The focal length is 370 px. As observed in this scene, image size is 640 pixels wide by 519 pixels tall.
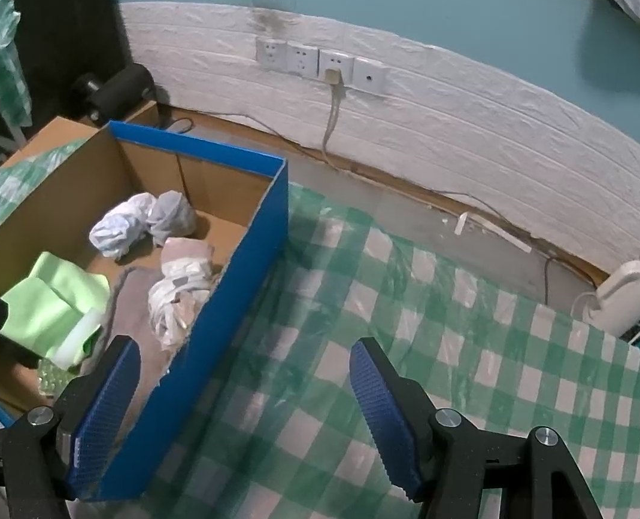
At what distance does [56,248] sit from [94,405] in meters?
0.348

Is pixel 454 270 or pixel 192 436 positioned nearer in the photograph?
pixel 192 436

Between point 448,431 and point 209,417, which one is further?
point 209,417

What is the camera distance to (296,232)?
0.403 meters

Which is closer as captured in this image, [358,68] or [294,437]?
[294,437]

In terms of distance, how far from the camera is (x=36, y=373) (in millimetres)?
271

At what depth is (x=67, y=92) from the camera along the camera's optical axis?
819mm

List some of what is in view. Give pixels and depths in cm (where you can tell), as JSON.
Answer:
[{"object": "light green cloth", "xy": [51, 296], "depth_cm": 27.9}, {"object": "green-and-white checked plastic cloth", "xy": [310, 400], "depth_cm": 29.1}, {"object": "blue-rimmed cardboard box", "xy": [254, 246], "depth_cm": 29.2}, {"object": "white kettle", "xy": [631, 293]}, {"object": "folded grey towel", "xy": [135, 299], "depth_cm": 31.3}]

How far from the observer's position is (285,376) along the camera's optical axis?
29.9cm

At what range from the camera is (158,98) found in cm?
108.5

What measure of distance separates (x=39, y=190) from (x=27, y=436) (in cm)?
33.1

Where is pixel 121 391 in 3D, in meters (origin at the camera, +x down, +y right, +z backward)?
(0.038, -0.053, -0.087)

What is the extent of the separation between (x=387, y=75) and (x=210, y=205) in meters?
0.576

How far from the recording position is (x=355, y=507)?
256 mm

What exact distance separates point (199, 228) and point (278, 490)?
0.952 feet

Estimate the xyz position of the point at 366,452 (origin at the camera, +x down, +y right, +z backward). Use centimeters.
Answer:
(16.3, 4.6, -28.4)

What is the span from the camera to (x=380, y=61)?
0.737 metres

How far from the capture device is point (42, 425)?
0.196 ft
